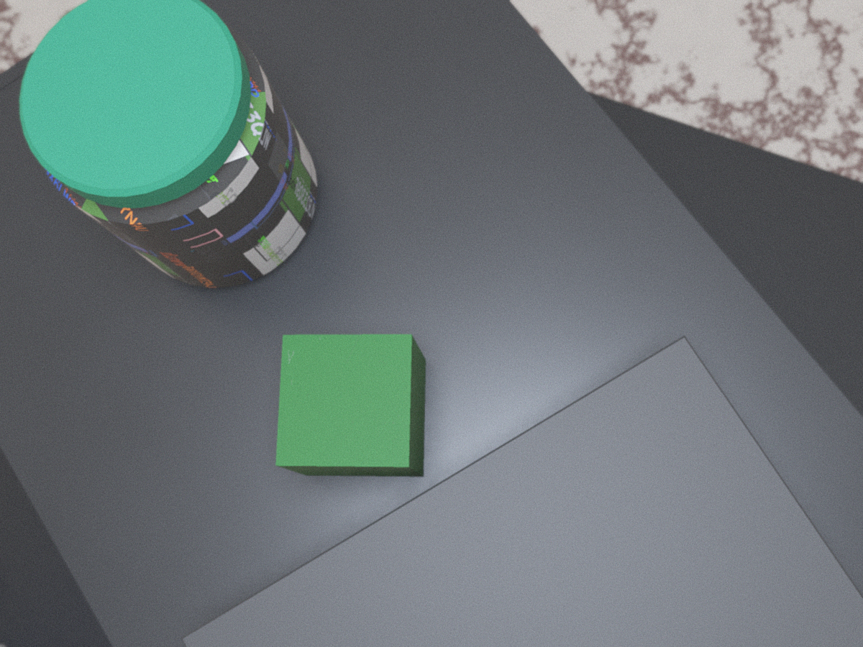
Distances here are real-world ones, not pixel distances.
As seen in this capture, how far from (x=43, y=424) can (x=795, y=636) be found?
1.041ft

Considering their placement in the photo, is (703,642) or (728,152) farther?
(728,152)

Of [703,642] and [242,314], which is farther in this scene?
[242,314]

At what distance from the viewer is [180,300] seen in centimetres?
42.6

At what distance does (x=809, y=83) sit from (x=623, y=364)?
1.326 meters

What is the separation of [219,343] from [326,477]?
0.077 m

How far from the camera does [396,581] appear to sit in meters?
0.348

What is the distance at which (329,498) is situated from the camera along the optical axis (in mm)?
399

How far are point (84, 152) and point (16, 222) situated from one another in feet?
0.465

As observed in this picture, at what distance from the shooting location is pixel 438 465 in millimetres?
397

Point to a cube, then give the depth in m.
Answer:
(352, 405), 0.356 m

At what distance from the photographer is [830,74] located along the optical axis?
154.2 centimetres

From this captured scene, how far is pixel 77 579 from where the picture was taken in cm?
40.2

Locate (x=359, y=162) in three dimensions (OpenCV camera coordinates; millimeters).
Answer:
(-33, -74, 433)

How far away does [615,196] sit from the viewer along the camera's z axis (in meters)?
0.416

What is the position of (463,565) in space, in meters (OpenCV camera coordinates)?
(0.012, 0.088, 0.346)

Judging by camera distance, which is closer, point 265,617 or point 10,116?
point 265,617

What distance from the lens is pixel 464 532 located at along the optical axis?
349 millimetres
